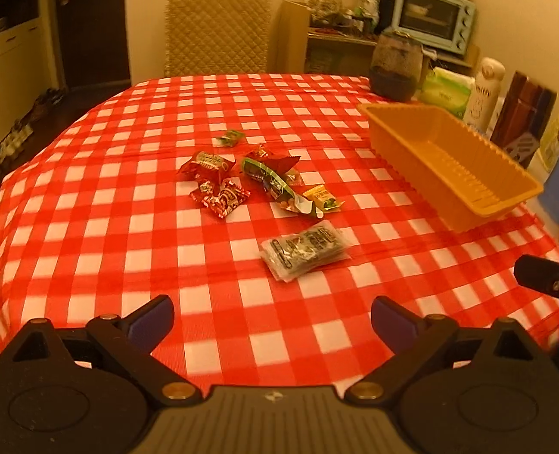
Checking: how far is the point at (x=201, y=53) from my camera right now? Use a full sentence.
The camera sees the point at (x=201, y=53) at a depth of 114.0 cm.
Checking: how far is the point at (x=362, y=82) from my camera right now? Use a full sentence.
The camera sees the point at (x=362, y=82) at a depth of 77.4 cm.
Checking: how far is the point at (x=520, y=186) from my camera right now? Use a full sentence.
The camera sees the point at (x=520, y=186) at a depth of 40.4 cm.
